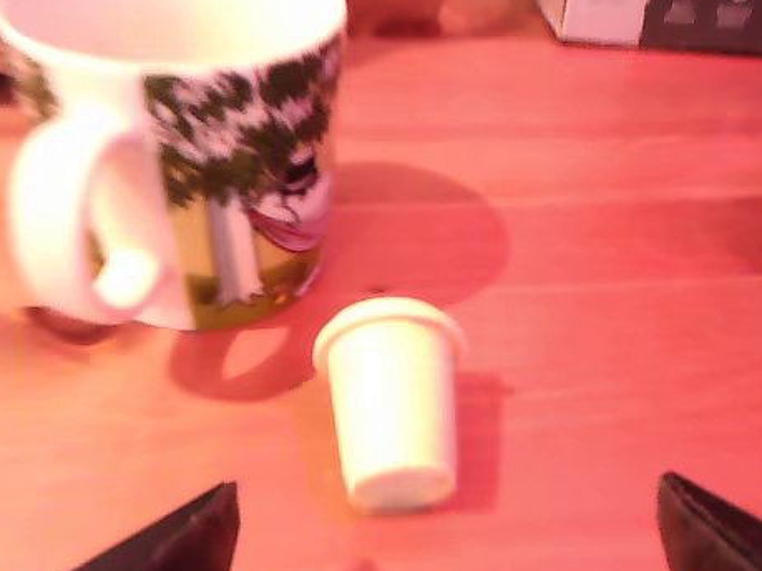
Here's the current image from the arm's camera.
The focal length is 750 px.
If the coffee cup is to end up where the cream-beige coffee capsule at pixel (394, 404) is now, must it go left or right in the camera view?
(A) right
(B) left
A

If the coffee cup were pushed to the left in the image, would it end up nearer the photo's centre?
(A) no
(B) yes
A

